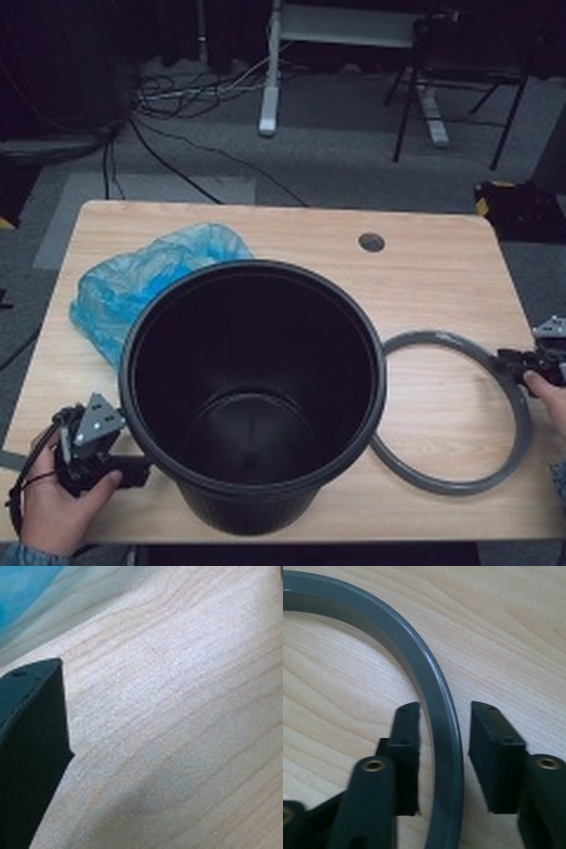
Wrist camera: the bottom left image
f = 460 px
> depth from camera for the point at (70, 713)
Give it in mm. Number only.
140
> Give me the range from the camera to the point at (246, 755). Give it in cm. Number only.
13.0
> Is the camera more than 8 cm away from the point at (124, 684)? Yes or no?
yes
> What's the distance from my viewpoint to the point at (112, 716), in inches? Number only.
5.5
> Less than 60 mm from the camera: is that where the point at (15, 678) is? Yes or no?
no
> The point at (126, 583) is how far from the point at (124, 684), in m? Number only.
0.042
